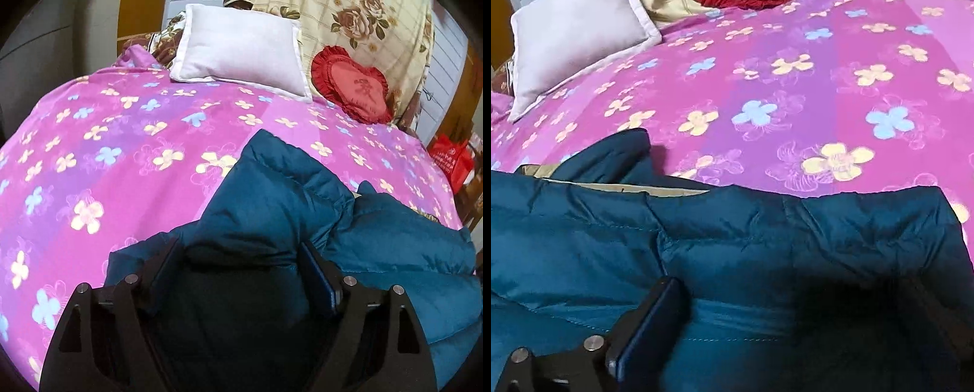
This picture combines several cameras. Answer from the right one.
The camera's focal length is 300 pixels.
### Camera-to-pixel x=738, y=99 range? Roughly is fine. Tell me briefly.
The depth is 27 cm.

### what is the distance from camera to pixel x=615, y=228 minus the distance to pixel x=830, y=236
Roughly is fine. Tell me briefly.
It's 3 cm farther away.

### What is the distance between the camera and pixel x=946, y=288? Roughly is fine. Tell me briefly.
Pixel x=946, y=288 sits about 9 cm away.

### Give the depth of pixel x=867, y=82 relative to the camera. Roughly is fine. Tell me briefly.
About 23 cm.

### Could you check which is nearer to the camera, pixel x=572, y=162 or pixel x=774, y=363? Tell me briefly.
Pixel x=774, y=363 is nearer the lens.

